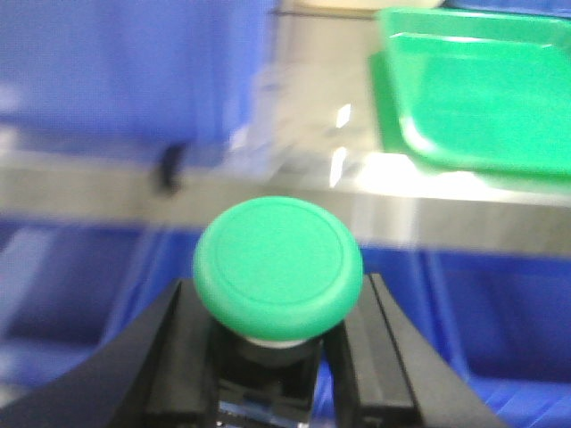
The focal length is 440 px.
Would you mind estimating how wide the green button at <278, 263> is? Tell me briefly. It's about 3.4cm across.
